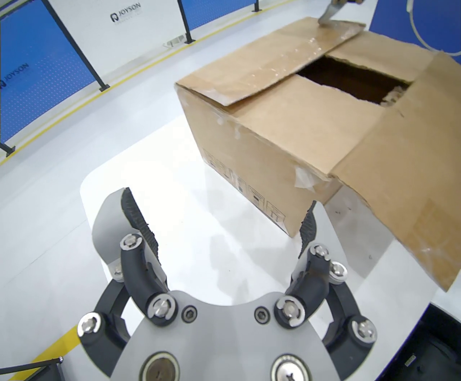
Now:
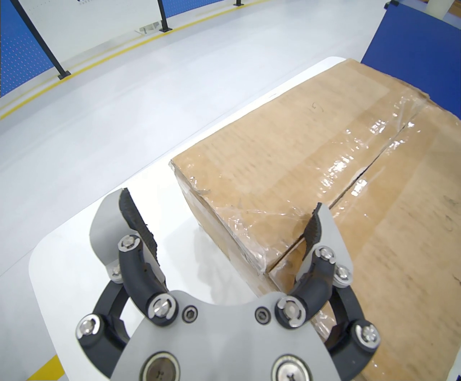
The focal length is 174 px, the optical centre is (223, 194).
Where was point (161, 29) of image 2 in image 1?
[186, 41]
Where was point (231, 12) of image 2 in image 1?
[249, 18]
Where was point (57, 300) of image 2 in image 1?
[98, 206]
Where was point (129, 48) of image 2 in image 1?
[158, 61]
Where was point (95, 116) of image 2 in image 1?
[131, 119]
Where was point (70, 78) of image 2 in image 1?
[109, 90]
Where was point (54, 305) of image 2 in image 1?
[96, 209]
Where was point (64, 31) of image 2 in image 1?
[103, 49]
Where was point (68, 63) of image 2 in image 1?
[107, 77]
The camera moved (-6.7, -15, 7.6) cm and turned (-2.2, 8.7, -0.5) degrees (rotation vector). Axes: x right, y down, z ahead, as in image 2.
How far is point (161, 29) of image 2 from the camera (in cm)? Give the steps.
In image 1: (186, 41)
Lens distortion: too large to triangulate
Estimated depth ≈ 227.4 cm
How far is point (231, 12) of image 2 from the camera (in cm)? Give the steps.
In image 1: (249, 18)
Lens distortion: too large to triangulate
Estimated depth ≈ 257.2 cm
